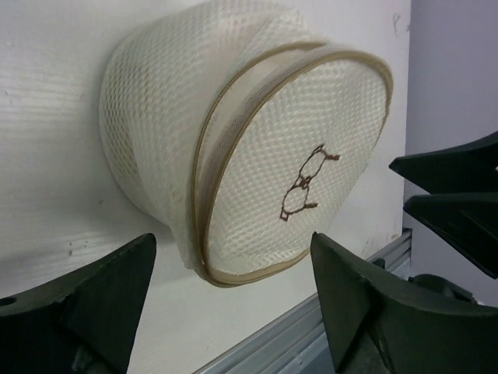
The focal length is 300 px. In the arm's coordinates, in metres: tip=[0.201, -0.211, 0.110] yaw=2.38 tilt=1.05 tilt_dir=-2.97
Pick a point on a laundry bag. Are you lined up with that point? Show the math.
Laundry bag: at (257, 156)
Going straight down, the gripper lands at: (218, 235)
Error right in the picture ≈ 0.009 m
Error up in the picture ≈ 0.041 m
Picture right, in the arm's axes = (cos(yaw), sin(yaw)) = (cos(2.38), sin(2.38)) = (-0.724, 0.690)
Picture up, in the arm's axes = (-sin(yaw), cos(yaw)) = (-0.690, -0.724)
Move = error right * picture right + error up * picture up = 0.009 * (-0.724, 0.690) + 0.041 * (-0.690, -0.724) = (-0.035, -0.023) m
Goal = tip + move = (0.201, -0.211) + (-0.035, -0.023) = (0.166, -0.234) m
Distance to move = sqrt((-0.035)^2 + (-0.023)^2) = 0.042 m
Lined up (within 0.02 m)? 0.042 >= 0.02, so no
